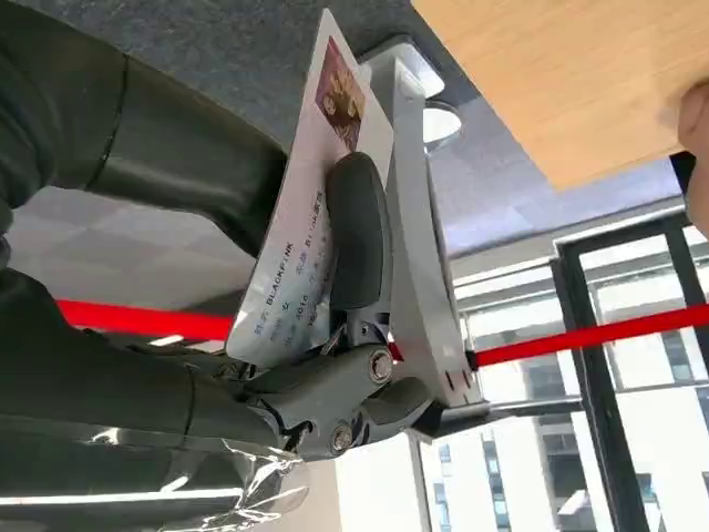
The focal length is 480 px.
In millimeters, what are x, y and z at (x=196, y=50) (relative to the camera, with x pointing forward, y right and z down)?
(1195, -398, -543)

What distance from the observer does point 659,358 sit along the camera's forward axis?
109.38 inches

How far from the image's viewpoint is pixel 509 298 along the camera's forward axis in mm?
3254

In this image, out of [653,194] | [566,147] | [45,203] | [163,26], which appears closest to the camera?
[566,147]

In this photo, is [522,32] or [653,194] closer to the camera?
[522,32]

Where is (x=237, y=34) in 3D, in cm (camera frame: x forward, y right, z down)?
(115.7, -28.5, -56.2)

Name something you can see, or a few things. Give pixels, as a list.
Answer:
- card [300, 234]

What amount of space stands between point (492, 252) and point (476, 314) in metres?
0.583

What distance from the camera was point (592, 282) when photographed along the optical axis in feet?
9.771

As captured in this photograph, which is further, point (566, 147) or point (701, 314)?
point (701, 314)

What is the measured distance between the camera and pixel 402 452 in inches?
130.25

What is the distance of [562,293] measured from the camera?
9.624 ft

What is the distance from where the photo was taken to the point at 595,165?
0.488m

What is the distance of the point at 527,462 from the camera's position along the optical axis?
3.101 metres

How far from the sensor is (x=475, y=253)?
3.037 metres

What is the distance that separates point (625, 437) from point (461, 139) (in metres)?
2.105

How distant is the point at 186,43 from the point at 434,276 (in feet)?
2.806

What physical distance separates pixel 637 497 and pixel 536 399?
0.726 metres
